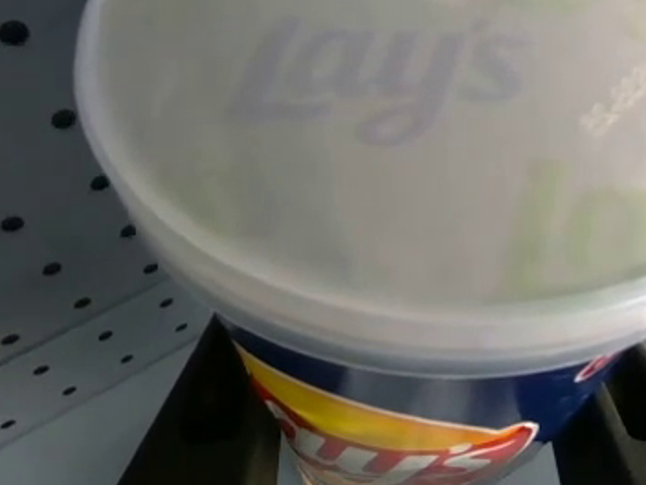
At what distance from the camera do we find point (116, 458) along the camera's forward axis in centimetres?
24.0

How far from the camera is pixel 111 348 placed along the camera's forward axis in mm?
241

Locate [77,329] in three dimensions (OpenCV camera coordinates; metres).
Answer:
(-0.089, 0.032, 0.225)

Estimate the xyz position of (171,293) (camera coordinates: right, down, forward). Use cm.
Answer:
(-5.8, 2.0, 23.8)

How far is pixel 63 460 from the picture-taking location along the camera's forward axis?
24.1 centimetres

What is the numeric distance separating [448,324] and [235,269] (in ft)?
0.060

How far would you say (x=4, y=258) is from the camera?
181 mm

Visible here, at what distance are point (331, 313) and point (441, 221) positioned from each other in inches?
0.49

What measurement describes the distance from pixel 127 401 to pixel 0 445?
0.049 meters

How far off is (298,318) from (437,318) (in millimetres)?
12

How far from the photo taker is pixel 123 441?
0.243 meters

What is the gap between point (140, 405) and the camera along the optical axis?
251mm

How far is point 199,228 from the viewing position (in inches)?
2.08

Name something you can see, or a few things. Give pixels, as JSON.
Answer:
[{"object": "dark blue chip can", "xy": [456, 162]}]

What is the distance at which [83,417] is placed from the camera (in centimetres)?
25.0
